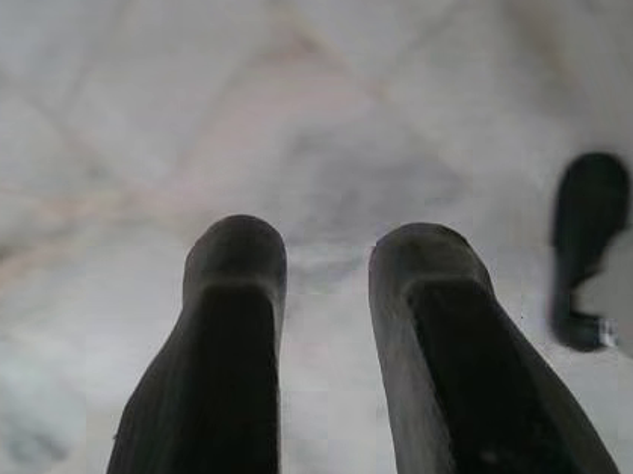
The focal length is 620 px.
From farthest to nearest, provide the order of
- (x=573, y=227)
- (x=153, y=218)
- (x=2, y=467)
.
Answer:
1. (x=2, y=467)
2. (x=153, y=218)
3. (x=573, y=227)

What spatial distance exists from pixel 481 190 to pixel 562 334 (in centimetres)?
15.7

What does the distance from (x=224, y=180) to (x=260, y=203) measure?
0.045 meters

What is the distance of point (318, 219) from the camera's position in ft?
2.091

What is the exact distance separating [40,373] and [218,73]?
15.47 inches

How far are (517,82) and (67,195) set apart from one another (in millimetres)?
476

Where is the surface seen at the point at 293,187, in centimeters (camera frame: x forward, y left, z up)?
(63.5, 2.4, 5.0)

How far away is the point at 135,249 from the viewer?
66.2cm

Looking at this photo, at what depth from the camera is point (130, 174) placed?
65.1 cm

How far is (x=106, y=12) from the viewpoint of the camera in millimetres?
632

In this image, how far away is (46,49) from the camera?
25.50 inches

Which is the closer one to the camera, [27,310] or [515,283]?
[515,283]

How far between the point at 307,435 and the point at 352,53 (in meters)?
0.401

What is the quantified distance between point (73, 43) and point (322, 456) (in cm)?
51.5

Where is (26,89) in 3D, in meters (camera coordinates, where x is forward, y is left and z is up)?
(0.655, 0.315, 0.160)

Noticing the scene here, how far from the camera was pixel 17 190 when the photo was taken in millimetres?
668

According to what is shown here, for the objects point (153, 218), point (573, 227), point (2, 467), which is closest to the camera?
point (573, 227)

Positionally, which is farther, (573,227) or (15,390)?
(15,390)

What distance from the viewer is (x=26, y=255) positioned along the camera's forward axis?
67.6 centimetres

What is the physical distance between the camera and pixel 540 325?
0.627m

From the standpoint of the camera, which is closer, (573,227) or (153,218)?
(573,227)

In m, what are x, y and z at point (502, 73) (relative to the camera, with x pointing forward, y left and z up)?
(0.598, -0.176, 0.156)

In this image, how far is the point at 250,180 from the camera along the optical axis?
0.639 metres
